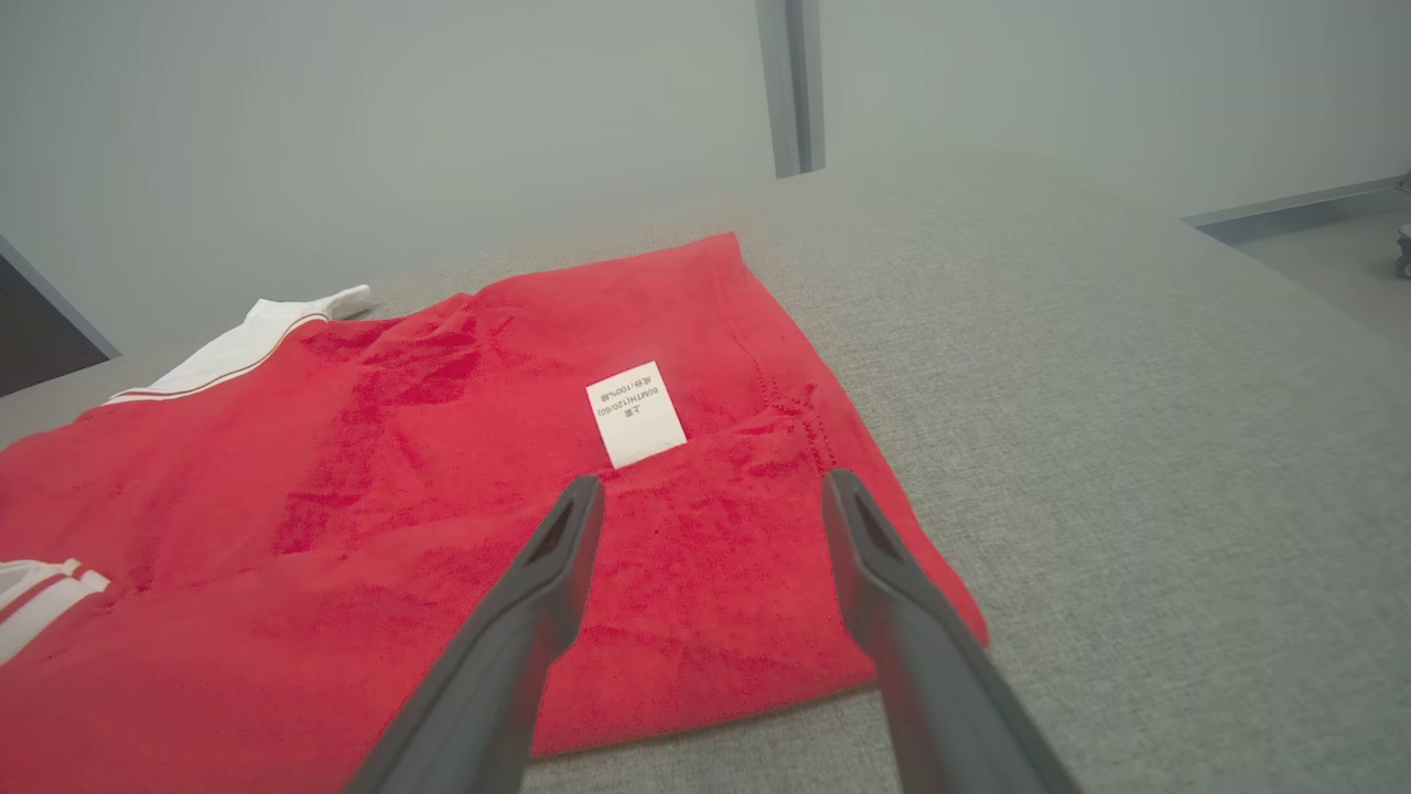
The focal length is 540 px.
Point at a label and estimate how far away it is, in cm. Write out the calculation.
Location: (636, 415)
Edges: (619, 374), (650, 454)
Span in the image = sqrt((650 - 619)^2 + (454 - 374)^2) = 86 px
Physical span ≈ 2.9 cm
Depth = focal length * physical span / span in the image = 540 * 2.9 / 86 = 18.2 cm
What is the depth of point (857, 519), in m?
0.095
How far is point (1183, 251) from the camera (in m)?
0.230
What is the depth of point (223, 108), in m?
0.558
